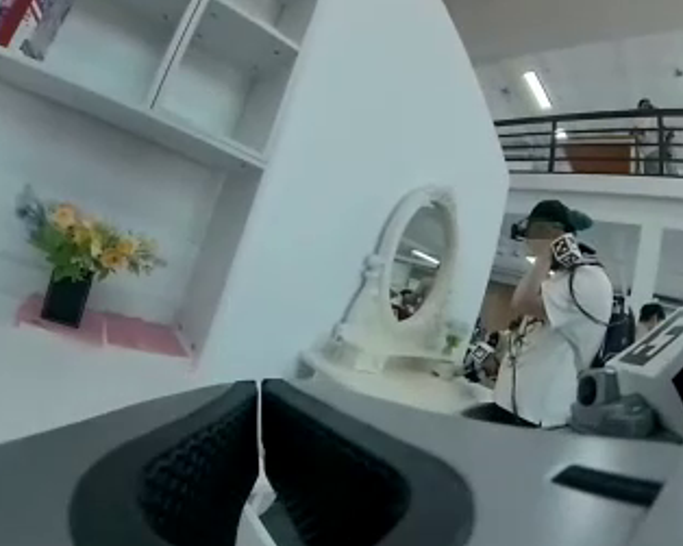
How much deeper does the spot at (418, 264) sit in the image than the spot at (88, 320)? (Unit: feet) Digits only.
3.6
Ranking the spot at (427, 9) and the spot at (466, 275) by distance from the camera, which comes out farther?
spot at (466, 275)
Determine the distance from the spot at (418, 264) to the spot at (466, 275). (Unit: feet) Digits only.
1.8
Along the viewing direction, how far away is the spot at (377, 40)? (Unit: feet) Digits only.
4.0
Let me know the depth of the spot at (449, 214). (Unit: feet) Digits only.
5.6
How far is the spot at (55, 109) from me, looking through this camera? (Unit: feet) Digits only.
1.8
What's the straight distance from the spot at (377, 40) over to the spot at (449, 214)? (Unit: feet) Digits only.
3.0
